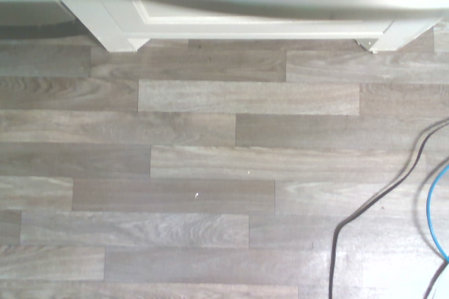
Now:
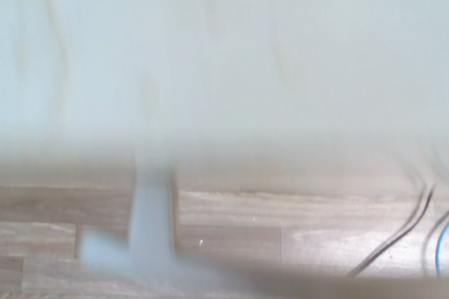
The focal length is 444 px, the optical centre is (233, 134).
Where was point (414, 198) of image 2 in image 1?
[406, 151]
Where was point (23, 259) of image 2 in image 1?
[21, 212]
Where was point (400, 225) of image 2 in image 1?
[392, 177]
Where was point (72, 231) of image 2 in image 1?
[70, 184]
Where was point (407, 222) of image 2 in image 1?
[399, 174]
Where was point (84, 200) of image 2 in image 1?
[80, 154]
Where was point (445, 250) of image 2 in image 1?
[436, 200]
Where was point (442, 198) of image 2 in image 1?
[433, 150]
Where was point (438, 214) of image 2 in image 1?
[429, 166]
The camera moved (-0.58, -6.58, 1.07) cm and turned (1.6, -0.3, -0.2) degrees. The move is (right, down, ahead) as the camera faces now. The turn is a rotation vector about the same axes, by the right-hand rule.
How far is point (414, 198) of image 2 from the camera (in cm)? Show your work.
Same point in image 1: (406, 151)
Lens distortion: small
With the camera's turn undone = (406, 151) rotated by (-1.6, 0.3, 0.2) degrees = (409, 164)
Shift in y = 164 − 198 = -34 px
Pixels from centre = 164 − 134 = 30 px
Depth = (focal length × move down − pixels from centre × move ahead) / shift = (444 × (-6.58) − 30 × 1.07) / (-34) = (-2921.52 − 32.1) / (-34) = -2953.62 / (-34) = 86.9 cm
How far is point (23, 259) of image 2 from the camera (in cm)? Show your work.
Same point in image 1: (21, 212)
Lens distortion: small
With the camera's turn undone = (21, 212) rotated by (-1.6, 0.3, 0.2) degrees = (22, 224)
Shift in y = 224 − 259 = -35 px
Pixels from centre = 224 − 134 = 90 px
Depth = (focal length × move down − pixels from centre × move ahead) / shift = (444 × (-6.58) − 90 × 1.07) / (-35) = (-2921.52 − 96.3) / (-35) = -3017.82 / (-35) = 86.2 cm
